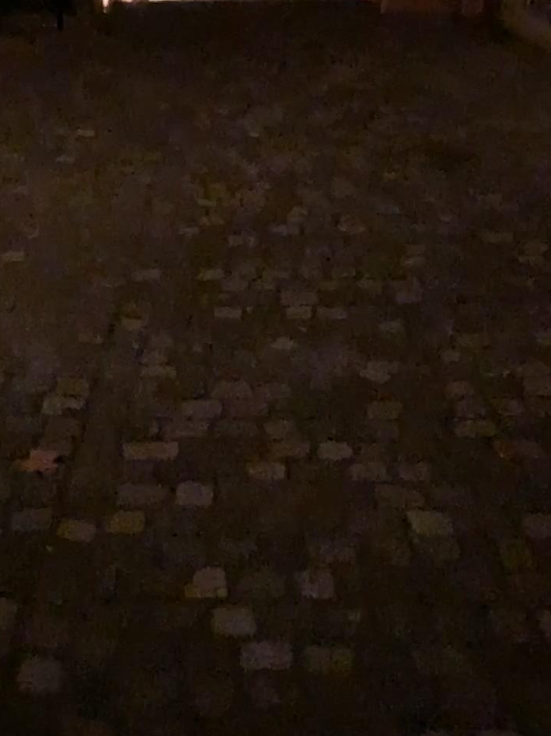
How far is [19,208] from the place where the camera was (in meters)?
4.15

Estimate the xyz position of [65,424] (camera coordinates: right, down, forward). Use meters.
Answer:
(-0.47, 0.13, 2.76)

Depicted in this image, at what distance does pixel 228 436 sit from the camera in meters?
2.73

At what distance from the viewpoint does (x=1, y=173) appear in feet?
14.7

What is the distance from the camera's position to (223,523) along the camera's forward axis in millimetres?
2397

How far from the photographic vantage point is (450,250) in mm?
3901

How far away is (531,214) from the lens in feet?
13.8

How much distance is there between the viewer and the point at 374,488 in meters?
2.53

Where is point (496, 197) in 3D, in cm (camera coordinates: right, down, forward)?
(77, -59, 436)

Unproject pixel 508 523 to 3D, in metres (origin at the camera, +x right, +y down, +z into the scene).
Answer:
(0.45, 0.30, 2.42)

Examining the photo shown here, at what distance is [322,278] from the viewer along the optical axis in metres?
3.65

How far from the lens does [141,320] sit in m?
3.34
